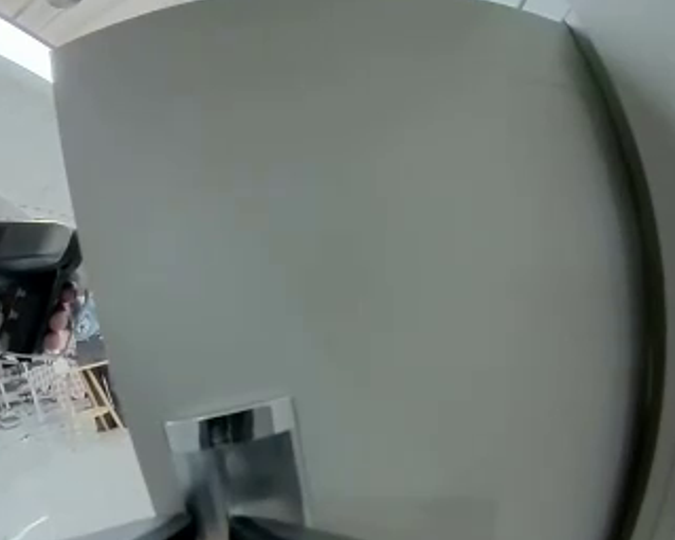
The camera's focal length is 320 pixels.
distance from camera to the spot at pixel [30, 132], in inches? 78.9
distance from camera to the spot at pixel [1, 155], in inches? 77.4
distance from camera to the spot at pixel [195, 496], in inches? 3.0
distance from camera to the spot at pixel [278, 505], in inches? 3.3
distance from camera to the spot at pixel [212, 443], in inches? 3.3
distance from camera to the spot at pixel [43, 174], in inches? 100.7
